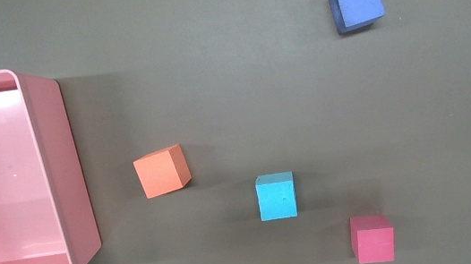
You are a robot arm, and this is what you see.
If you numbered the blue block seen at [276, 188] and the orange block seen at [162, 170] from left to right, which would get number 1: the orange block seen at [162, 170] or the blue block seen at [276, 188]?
the orange block
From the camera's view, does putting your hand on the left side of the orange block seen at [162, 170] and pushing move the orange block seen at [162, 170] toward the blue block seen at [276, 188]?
yes
